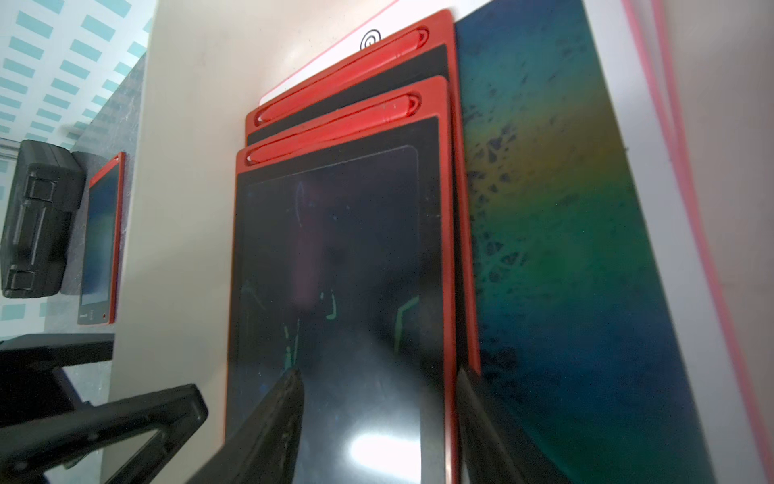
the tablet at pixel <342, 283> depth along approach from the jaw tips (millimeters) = 41
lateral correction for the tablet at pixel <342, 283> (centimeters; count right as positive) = -1.9
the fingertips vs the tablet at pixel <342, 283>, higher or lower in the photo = lower
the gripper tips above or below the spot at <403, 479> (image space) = above
